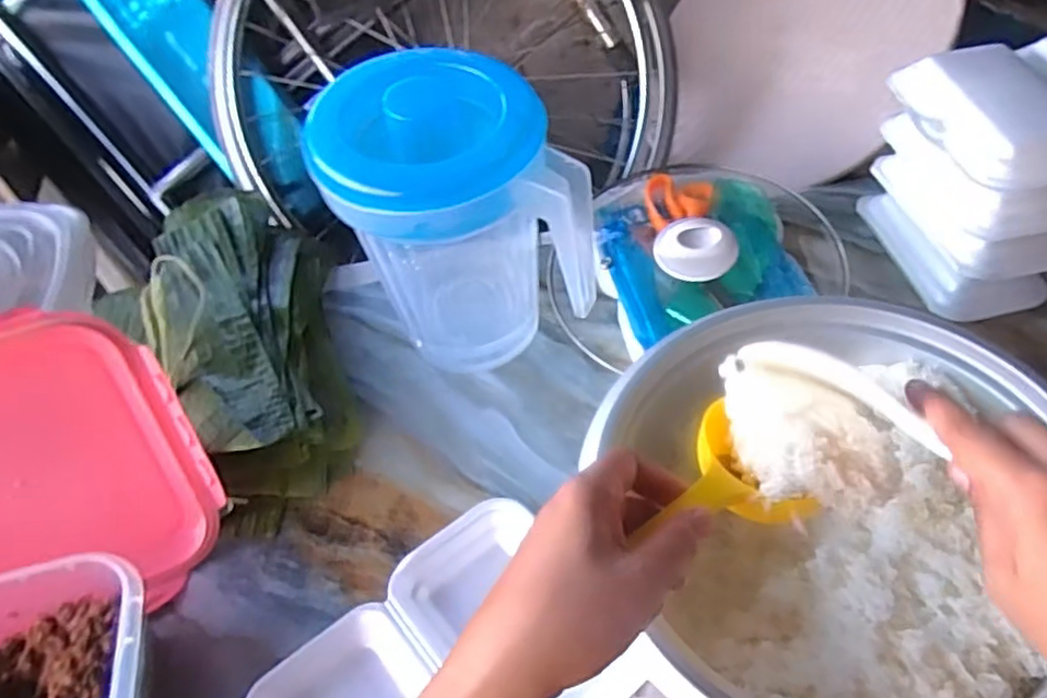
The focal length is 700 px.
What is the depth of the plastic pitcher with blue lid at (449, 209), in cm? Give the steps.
Edge pixels: (350, 68), (525, 349)
Physical span ≈ 27.5 cm
Span in the image = √((525 − 350)² + (349 − 68)²) = 331 px
Depth = focal length × physical span / span in the image = 700 × 27.5 / 331 = 58.2 cm
